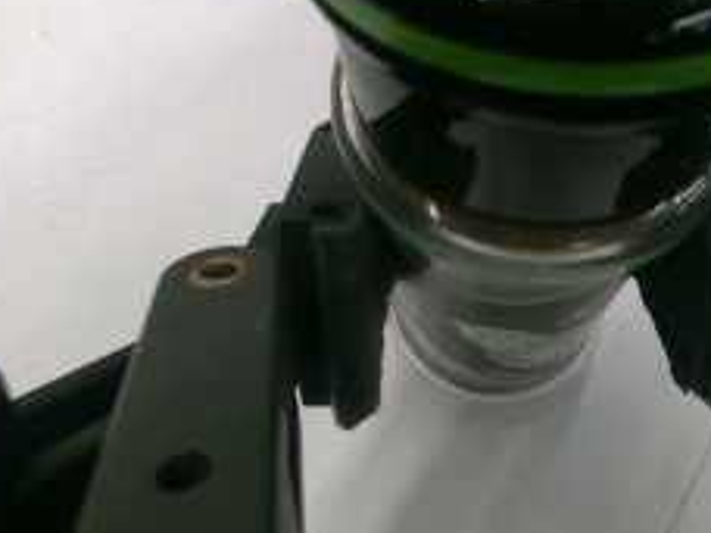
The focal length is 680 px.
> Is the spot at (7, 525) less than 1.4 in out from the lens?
no
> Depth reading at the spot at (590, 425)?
approx. 5.1 in
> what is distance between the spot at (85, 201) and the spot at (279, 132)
approx. 1.8 in
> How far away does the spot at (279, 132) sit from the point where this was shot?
approx. 6.4 in
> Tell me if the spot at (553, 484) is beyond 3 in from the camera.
yes
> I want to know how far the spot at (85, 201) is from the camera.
approx. 6.4 in
